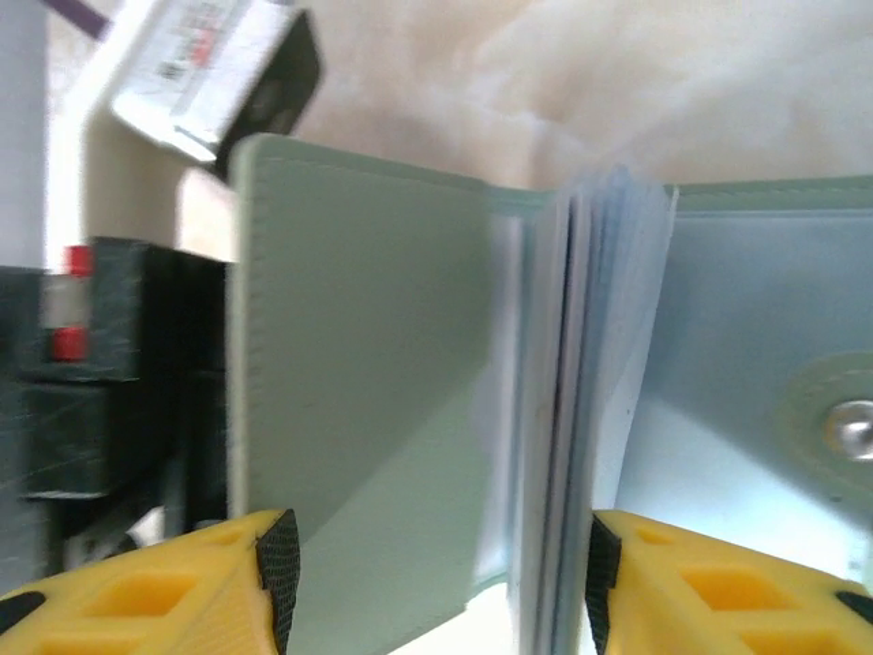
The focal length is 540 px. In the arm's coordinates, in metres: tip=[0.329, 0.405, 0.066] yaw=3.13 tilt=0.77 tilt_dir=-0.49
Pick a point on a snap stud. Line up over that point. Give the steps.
Snap stud: pixel (853, 427)
Spot straight below the gripper: (582, 451)
Gap right in the picture ≈ 0.054 m
Gap up in the picture ≈ 0.017 m
Picture right, in the arm's axes = (cos(yaw), sin(yaw)) = (cos(3.13), sin(3.13)) = (-1.000, 0.012)
Picture up, in the arm's axes = (-sin(yaw), cos(yaw)) = (-0.012, -1.000)
Move = gap right × picture right + gap up × picture up = 0.054 × (-1.000, 0.012) + 0.017 × (-0.012, -1.000) = (-0.054, -0.016) m
Goal = tip + move = (0.329, 0.405) + (-0.054, -0.016) = (0.275, 0.389) m
Length of the move = √((-0.054)² + (-0.016)²) = 0.056 m
Lined up already (within 0.02 m)? 0.056 ≥ 0.02, so no
